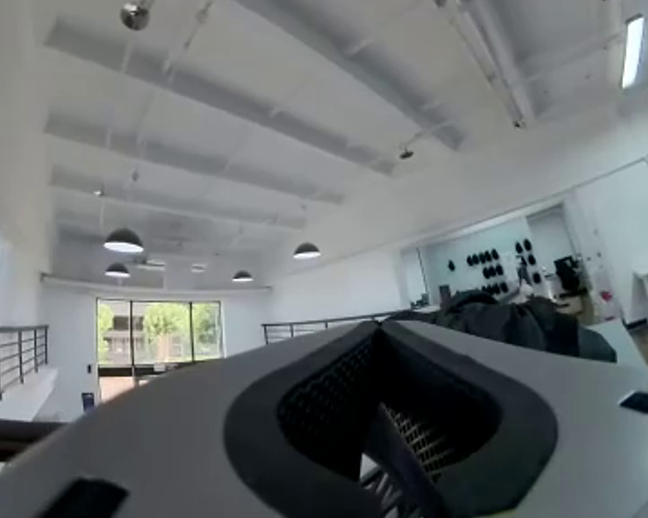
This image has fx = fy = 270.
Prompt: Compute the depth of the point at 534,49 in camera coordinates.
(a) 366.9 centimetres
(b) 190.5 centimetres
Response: b

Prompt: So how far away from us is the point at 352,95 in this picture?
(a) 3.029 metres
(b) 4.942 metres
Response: a

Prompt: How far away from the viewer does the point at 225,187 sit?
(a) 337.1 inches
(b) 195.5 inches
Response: b

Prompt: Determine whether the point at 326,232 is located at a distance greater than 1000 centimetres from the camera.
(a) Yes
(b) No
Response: b

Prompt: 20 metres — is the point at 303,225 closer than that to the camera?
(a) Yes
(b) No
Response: a

